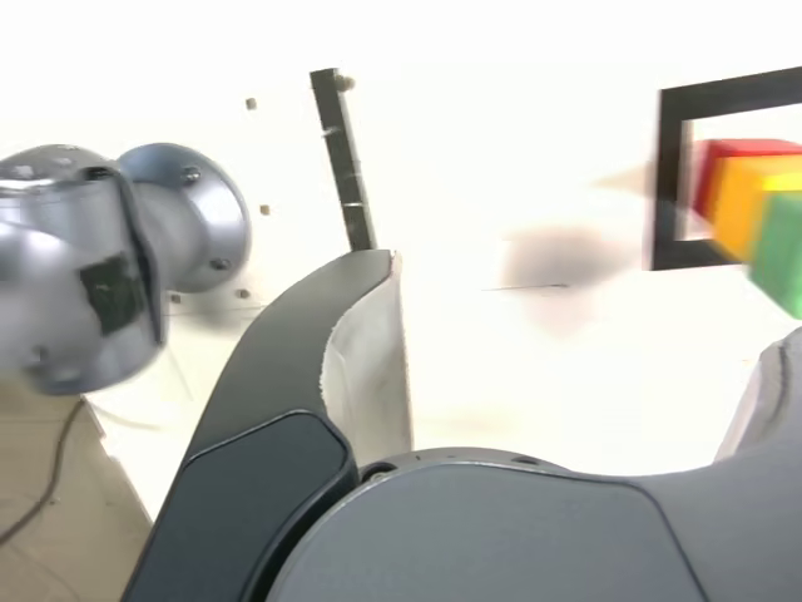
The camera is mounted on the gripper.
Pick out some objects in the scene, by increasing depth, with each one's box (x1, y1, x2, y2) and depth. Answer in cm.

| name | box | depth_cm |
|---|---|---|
| green block | [749, 192, 802, 319] | 19.2 |
| yellow block | [713, 156, 802, 262] | 21.4 |
| black square frame | [650, 68, 802, 271] | 26.3 |
| red block | [693, 139, 802, 221] | 28.2 |
| black metal strip | [311, 69, 376, 251] | 28.8 |

